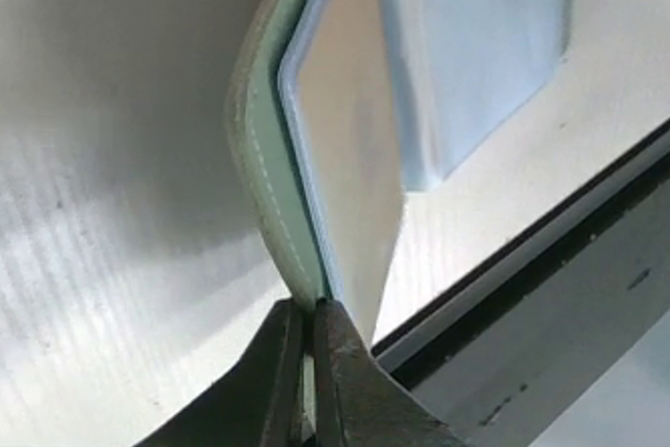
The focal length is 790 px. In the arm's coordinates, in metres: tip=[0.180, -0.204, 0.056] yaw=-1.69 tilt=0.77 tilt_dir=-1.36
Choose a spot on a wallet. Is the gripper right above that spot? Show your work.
Wallet: pixel (407, 29)
Where the gripper would land: (181, 211)
Error right in the image ≈ 0.058 m
Error up in the image ≈ 0.029 m
Image right, in the arm's axes = (cos(yaw), sin(yaw)) = (cos(-1.69), sin(-1.69)) = (-0.119, -0.993)
Image up, in the arm's axes = (-sin(yaw), cos(yaw)) = (0.993, -0.119)
Move = error right · image right + error up · image up = 0.058 · (-0.119, -0.993) + 0.029 · (0.993, -0.119) = (0.022, -0.061) m
Goal = tip + move = (0.180, -0.204) + (0.022, -0.061) = (0.202, -0.265) m
Distance to move = √(0.022² + (-0.061)²) = 0.065 m
Lined up (within 0.02 m)? 0.065 ≥ 0.02, so no
